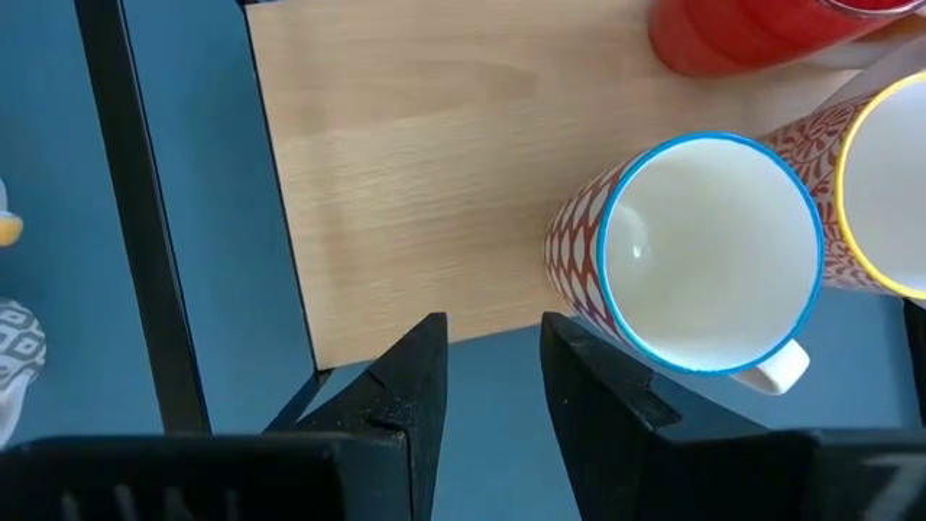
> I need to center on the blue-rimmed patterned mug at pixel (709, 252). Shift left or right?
right
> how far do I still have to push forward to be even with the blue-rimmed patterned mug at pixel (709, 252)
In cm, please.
9
